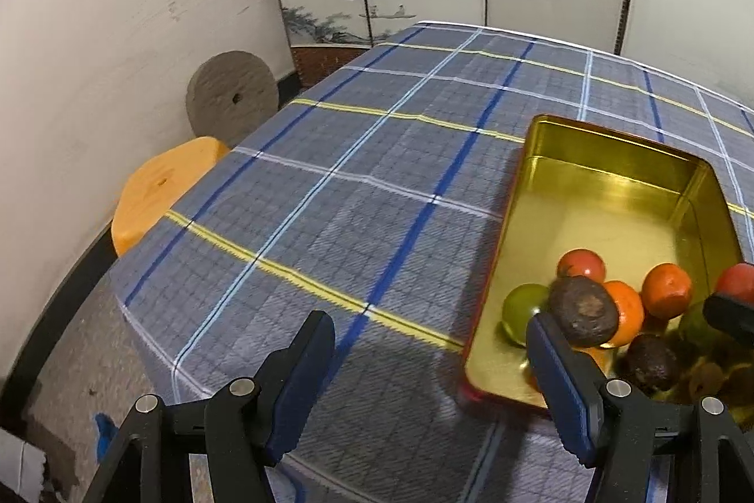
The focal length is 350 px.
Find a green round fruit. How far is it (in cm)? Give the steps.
Position in the image: (527, 300)
Edges: (507, 336), (535, 283)
Apparent size = √((535 − 507)² + (336 − 283)²) = 60 px
True size ≈ 3.4 cm
Depth = focal length × true size ÷ apparent size = 350 × 3.4 ÷ 60 = 19.8 cm
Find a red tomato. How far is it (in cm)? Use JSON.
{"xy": [580, 261], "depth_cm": 20.3}
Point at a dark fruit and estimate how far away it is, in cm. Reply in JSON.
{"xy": [584, 308], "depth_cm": 15.8}
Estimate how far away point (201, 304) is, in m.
0.225
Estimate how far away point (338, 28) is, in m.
1.335
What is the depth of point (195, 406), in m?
0.066
